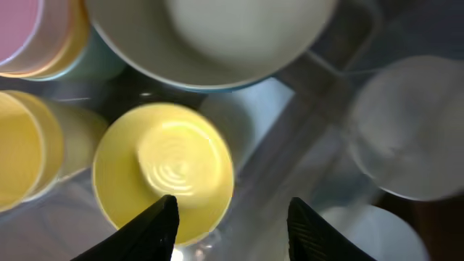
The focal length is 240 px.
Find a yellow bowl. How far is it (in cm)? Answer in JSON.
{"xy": [162, 141], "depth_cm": 22.1}
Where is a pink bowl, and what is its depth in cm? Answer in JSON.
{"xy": [34, 19], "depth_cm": 12.0}
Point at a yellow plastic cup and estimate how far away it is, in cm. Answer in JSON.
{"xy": [77, 36], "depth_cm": 14.5}
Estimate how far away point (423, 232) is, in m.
0.25
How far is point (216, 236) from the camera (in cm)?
25.3
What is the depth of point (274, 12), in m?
0.22
